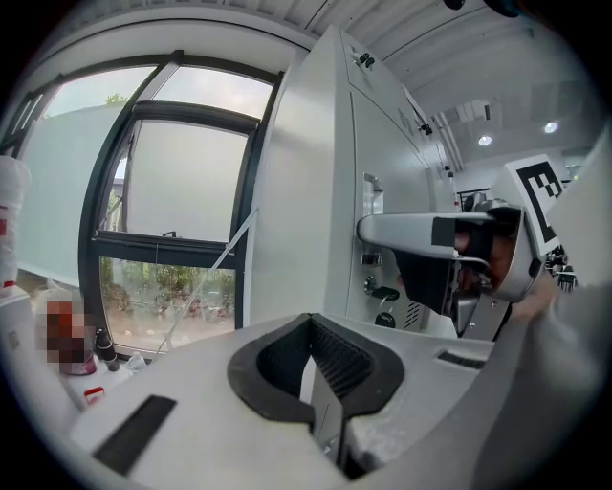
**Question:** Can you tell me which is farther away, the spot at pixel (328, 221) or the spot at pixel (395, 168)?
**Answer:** the spot at pixel (395, 168)

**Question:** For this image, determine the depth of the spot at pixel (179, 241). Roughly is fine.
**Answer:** 569 millimetres

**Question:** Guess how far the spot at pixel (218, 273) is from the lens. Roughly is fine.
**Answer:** 746 millimetres

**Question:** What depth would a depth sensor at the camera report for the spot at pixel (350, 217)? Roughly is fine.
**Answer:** 141 millimetres

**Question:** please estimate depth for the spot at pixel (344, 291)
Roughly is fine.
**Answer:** 137 millimetres

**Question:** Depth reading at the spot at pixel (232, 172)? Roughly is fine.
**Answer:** 785 millimetres

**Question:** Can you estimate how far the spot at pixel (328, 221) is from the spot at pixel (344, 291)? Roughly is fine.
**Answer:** 70 millimetres

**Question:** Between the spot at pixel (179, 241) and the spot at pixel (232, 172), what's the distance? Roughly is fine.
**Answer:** 508 millimetres

